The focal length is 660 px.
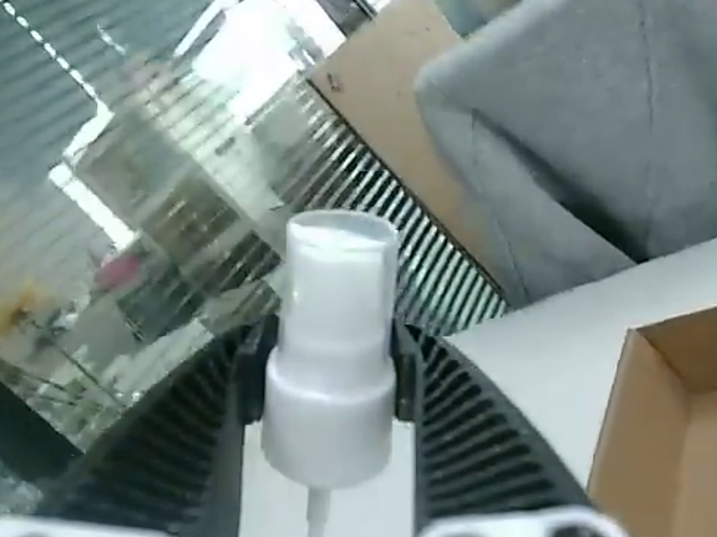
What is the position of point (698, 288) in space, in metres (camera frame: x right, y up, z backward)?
(0.220, -0.013, -0.435)

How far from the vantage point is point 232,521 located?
100mm

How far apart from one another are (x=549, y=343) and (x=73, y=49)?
703 mm

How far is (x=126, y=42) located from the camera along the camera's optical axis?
903 millimetres

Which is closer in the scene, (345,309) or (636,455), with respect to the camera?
(345,309)

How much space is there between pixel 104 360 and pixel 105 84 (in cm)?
36.3

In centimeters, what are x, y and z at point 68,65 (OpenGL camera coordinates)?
(-36.9, 25.8, -83.7)

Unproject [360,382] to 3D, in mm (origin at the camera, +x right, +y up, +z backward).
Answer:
(0, -20, -118)

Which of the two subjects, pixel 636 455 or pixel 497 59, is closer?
pixel 636 455

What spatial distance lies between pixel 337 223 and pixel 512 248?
0.460 m

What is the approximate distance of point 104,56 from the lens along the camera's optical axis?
0.874m

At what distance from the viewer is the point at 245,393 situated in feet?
0.375

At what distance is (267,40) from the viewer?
1080 millimetres

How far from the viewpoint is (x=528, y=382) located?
0.489 metres

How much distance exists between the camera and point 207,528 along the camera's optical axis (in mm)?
86

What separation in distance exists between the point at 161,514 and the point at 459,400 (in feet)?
0.155

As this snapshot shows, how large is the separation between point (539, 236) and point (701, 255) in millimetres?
121

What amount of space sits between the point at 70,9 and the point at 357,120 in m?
0.458

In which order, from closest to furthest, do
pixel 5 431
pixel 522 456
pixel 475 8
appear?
pixel 522 456 → pixel 5 431 → pixel 475 8

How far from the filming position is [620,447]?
0.320 m

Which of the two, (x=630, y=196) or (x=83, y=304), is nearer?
(x=630, y=196)

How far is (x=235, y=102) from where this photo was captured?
98.9 cm

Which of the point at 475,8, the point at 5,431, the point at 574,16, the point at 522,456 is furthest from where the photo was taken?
the point at 475,8
